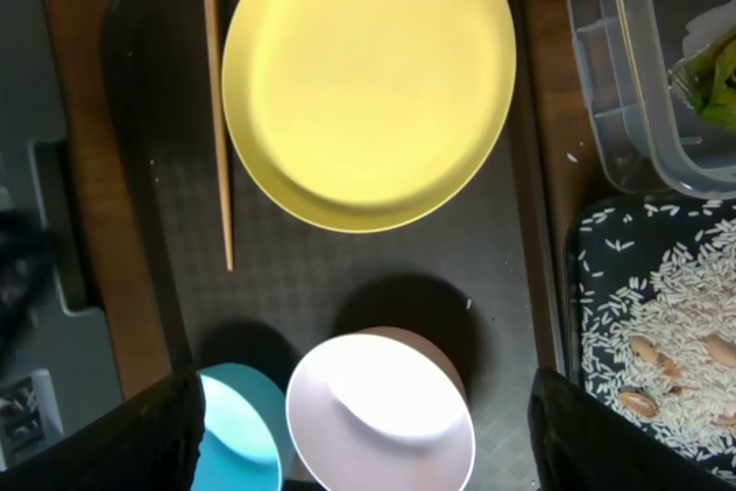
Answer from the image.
Lining my fingers up with the tray located at <365, 280> takes a sideways move of 0.2cm to the right.
The TCP must translate sideways to align with the green-and-orange wrapper located at <733, 62>, by 15.0cm to the right.
The forward distance from the fingertips along the tool axis to the green-and-orange wrapper located at <733, 62> is 12.1cm.
In end-effector coordinates, the vertical delta from the gripper's pointing axis to the green-and-orange wrapper located at <733, 62> is 6.4cm up.
The tray located at <365, 280> lies ahead of the gripper tips, along the gripper axis, by 19.1cm.
